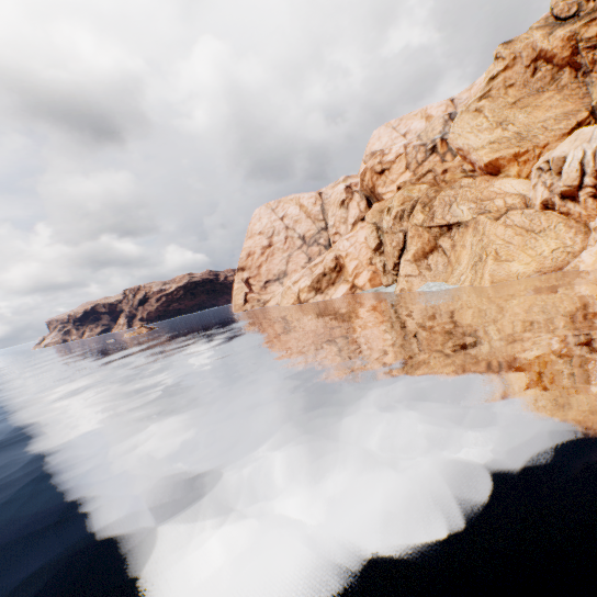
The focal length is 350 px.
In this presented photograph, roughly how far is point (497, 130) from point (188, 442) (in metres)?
52.5

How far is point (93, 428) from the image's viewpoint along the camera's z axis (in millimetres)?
20880

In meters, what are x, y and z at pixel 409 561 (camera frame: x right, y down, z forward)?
(2.22, 5.20, 6.77)

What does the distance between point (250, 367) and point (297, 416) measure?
38.3ft

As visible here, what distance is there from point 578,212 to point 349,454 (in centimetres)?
4143

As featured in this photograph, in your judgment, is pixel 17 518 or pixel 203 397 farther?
pixel 203 397

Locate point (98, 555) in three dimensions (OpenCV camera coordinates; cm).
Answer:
(-530, 685, 947)

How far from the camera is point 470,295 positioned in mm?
33348

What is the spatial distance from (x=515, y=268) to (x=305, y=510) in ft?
123

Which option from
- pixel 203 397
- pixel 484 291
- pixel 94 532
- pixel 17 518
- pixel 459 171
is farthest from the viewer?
pixel 459 171

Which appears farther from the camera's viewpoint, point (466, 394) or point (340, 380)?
point (340, 380)

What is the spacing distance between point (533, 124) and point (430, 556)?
51503 mm

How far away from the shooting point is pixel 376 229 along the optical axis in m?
55.3

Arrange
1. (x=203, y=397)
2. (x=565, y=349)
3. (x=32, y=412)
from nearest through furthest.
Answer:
(x=565, y=349) < (x=203, y=397) < (x=32, y=412)

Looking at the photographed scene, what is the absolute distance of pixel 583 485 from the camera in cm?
752

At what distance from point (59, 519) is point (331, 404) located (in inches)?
411

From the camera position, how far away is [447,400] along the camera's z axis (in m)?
13.2

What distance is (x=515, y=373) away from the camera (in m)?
14.0

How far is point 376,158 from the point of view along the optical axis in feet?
230

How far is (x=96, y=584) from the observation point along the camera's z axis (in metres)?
8.46

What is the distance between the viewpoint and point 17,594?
8853 millimetres

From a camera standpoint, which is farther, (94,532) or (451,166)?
(451,166)

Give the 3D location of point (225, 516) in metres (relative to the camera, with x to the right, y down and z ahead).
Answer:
(-1.99, 6.03, 9.70)
